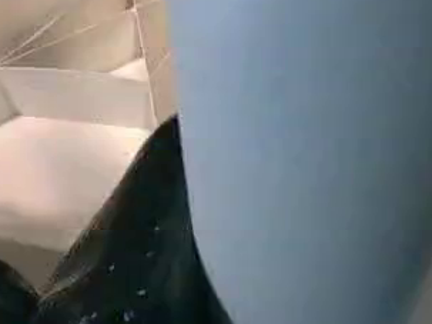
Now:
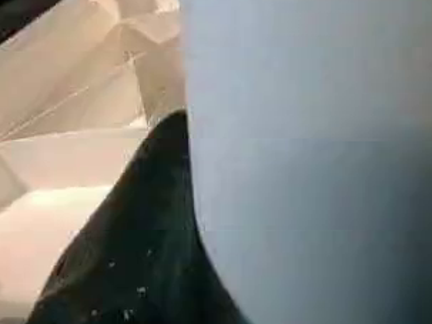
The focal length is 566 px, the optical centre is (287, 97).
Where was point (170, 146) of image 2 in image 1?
on the gripper
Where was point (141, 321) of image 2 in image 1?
on the gripper
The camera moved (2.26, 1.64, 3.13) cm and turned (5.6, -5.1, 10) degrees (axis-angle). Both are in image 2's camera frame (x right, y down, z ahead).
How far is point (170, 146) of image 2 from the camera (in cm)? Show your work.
In image 1: it moves with the camera, so can't triangulate
Depth by eye ≈ 7.8 cm
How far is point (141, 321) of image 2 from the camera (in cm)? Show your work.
In image 1: it moves with the camera, so can't triangulate
Depth by eye ≈ 5.7 cm
